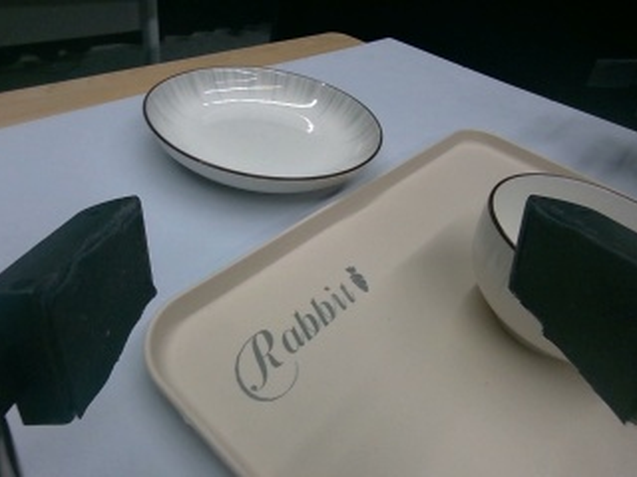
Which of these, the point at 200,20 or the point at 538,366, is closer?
the point at 538,366

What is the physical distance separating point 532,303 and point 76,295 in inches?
3.45

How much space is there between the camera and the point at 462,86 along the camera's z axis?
0.55 meters

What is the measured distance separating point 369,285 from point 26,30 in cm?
168.2

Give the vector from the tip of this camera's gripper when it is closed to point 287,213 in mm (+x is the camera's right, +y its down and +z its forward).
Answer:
(-22, -12, 186)

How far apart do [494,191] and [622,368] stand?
17.5 centimetres

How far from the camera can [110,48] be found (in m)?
1.99

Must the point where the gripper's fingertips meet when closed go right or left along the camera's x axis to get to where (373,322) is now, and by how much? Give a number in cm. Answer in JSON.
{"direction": "right", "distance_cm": 2.9}

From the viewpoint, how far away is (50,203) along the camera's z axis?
0.26 m

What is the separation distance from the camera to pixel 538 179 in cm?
25.6

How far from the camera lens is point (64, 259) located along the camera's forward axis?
6.3 centimetres

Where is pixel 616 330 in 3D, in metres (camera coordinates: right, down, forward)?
(0.050, 0.016, 0.074)

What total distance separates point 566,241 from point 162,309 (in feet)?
0.56

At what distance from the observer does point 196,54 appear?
211.5 cm

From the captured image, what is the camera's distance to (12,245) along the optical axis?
22.9cm

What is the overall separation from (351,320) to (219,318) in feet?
0.23

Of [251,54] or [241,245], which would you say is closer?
[241,245]

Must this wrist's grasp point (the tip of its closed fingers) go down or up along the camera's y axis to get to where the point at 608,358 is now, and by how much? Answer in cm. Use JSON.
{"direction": "down", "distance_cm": 2.5}

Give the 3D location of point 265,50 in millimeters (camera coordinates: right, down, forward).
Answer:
(-72, -257, 586)

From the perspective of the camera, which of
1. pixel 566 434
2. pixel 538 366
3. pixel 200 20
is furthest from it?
pixel 200 20

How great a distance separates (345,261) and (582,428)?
5.72 inches

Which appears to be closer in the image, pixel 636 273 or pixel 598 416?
pixel 636 273

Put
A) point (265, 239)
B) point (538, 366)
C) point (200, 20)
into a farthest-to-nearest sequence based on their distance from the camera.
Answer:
point (200, 20) → point (265, 239) → point (538, 366)

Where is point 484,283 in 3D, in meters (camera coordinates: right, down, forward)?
(0.083, 0.022, 0.219)

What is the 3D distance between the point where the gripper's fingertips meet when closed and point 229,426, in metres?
0.11

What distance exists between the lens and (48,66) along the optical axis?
1.82 m

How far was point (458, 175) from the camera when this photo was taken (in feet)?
1.22
